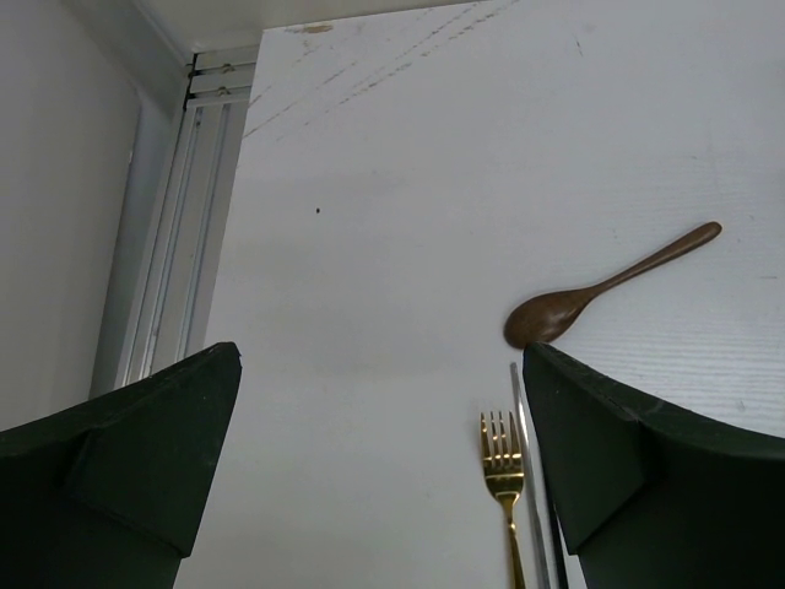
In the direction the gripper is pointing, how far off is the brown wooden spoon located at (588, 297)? Roughly 12.2 centimeters ahead of the tips.
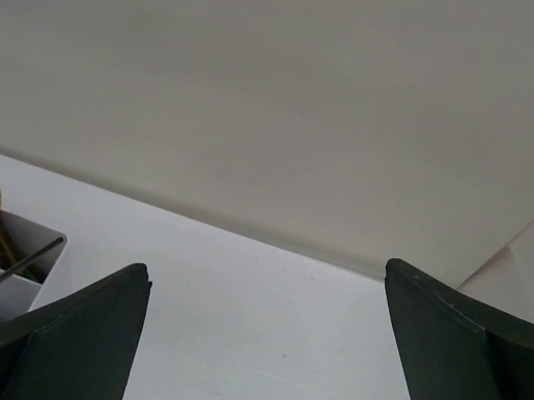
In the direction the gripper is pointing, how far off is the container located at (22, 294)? Roughly 11.2 centimeters ahead of the tips.
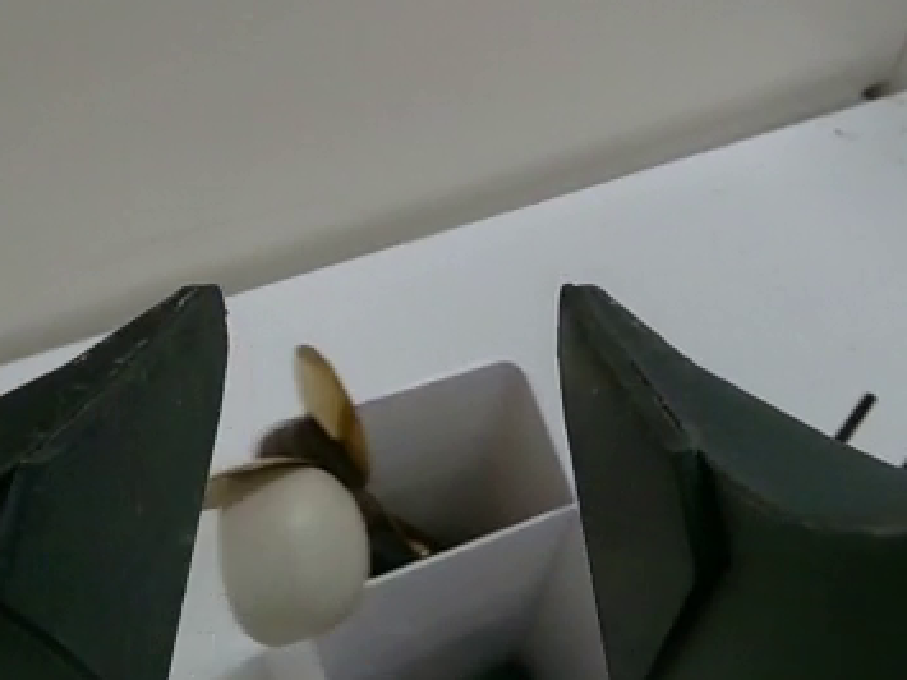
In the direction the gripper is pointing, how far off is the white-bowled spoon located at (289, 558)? Roughly 0.6 centimeters ahead of the tips.
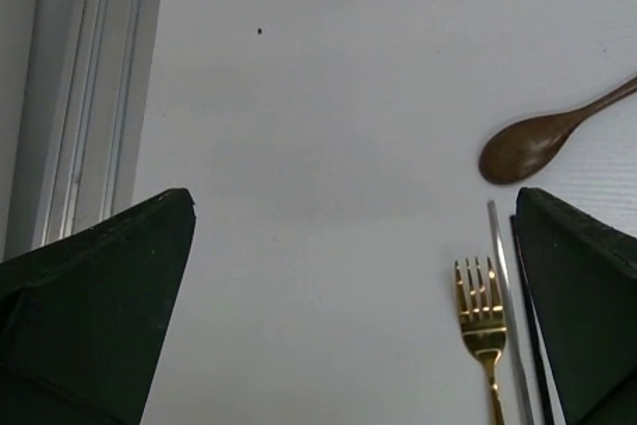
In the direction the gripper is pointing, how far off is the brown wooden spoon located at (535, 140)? Roughly 11.6 centimeters ahead of the tips.
